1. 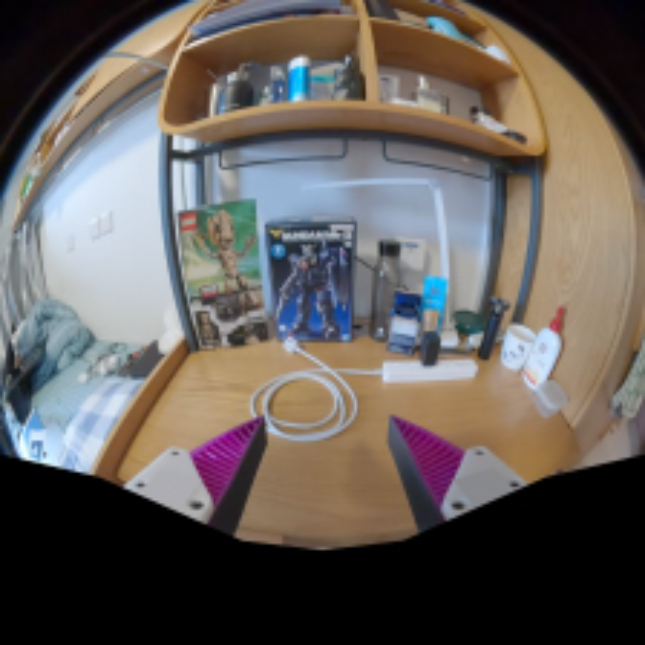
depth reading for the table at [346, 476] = 31.9 centimetres
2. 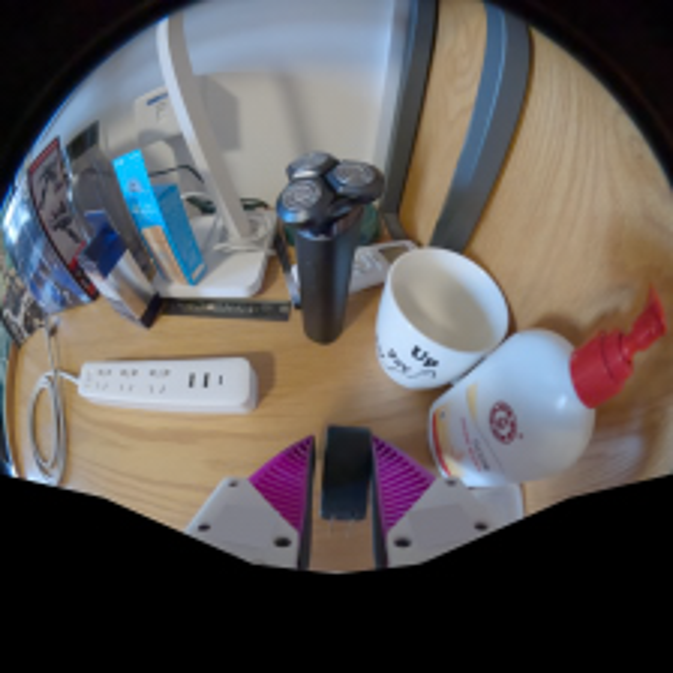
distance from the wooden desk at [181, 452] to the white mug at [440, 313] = 25.9 centimetres
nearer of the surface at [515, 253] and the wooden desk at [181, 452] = the surface at [515, 253]
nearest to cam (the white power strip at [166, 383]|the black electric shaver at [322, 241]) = the black electric shaver
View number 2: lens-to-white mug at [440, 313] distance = 21.5 centimetres
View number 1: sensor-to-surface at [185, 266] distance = 52.8 centimetres
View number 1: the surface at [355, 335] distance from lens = 67.7 centimetres
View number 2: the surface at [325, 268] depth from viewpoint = 16.5 centimetres
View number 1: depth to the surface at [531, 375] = 42.7 centimetres
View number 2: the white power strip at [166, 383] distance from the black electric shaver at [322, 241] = 17.5 centimetres
